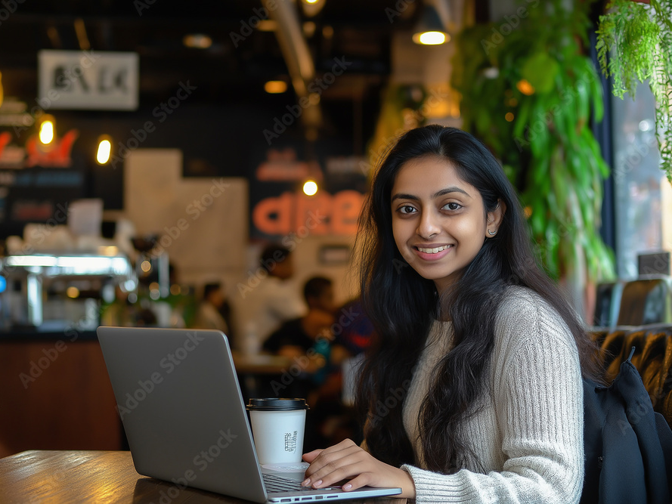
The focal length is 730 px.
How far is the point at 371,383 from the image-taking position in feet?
5.90

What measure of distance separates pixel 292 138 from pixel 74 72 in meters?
3.00

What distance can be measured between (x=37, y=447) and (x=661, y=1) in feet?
13.3

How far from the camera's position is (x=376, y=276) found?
187 centimetres

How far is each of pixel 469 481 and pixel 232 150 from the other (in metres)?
7.36

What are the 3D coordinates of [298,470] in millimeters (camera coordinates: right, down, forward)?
(-67, 395, 1317)

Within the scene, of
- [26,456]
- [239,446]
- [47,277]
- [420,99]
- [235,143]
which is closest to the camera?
[239,446]

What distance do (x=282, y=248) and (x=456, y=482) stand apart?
221 inches

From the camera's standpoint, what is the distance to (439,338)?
1737 millimetres

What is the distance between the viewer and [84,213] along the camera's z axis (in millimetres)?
5469

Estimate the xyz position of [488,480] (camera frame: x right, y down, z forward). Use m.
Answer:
(0.27, 0.40, 1.26)

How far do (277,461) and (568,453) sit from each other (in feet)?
1.71

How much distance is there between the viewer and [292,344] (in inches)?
210

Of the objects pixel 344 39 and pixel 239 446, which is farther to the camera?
pixel 344 39

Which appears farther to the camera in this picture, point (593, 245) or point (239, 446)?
point (593, 245)

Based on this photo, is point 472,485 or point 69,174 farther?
point 69,174

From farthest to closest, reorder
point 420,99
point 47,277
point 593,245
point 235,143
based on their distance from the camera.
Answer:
point 235,143
point 420,99
point 47,277
point 593,245

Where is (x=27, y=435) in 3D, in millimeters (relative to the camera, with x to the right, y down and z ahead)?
(-1826, 1088, 4343)

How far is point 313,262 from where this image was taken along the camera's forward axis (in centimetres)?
867

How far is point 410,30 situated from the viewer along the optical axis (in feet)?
20.1

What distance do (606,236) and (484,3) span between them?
150 cm

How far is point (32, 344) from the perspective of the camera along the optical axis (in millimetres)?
4448

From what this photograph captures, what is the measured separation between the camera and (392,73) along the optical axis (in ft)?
23.2
